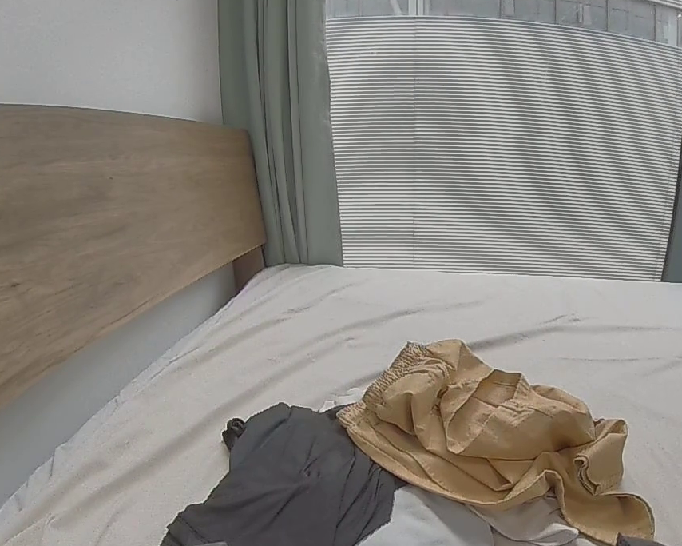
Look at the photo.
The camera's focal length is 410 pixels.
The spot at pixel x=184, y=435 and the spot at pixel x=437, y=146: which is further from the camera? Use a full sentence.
Of the spot at pixel x=184, y=435 and the spot at pixel x=437, y=146, the more remote from the camera is the spot at pixel x=437, y=146.
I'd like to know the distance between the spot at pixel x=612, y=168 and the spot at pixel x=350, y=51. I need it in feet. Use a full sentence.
Between the spot at pixel x=612, y=168 and the spot at pixel x=350, y=51, the distance is 3.5 feet.
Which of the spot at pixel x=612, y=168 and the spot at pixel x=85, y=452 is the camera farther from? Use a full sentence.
Looking at the spot at pixel x=612, y=168 and the spot at pixel x=85, y=452, the one further back is the spot at pixel x=612, y=168.
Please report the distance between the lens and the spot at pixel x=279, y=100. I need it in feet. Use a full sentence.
The camera is separated from the spot at pixel x=279, y=100 by 4.4 feet.
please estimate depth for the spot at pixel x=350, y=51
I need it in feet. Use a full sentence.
From the viewpoint of this photo, the spot at pixel x=350, y=51 is 4.7 feet away.
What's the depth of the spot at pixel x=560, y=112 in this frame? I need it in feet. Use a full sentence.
The z-distance from the camera to the spot at pixel x=560, y=112 is 4.4 feet.
